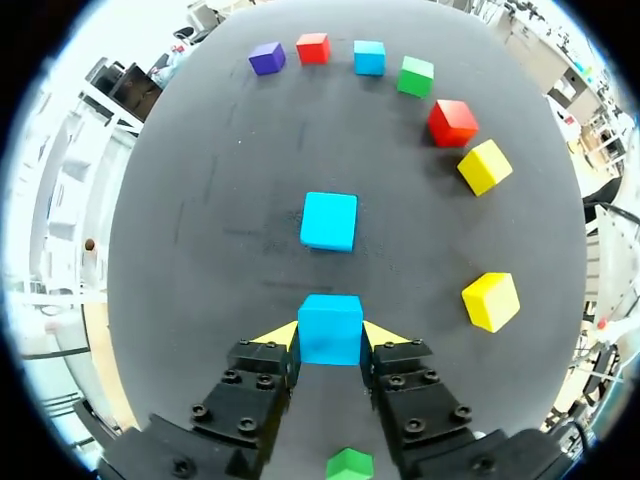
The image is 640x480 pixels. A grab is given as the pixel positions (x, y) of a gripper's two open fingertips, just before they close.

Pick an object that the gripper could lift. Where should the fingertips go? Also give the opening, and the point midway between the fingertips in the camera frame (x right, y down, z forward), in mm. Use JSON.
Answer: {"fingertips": [[294, 224], [370, 230]], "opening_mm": 53, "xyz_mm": [2, -12, 143]}

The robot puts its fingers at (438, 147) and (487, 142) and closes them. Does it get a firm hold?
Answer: No

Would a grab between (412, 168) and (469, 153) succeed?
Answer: No

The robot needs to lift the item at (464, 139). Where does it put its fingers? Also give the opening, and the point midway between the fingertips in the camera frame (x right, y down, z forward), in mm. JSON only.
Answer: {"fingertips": [[418, 119], [475, 137]], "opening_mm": 58, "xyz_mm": [105, -103, 142]}

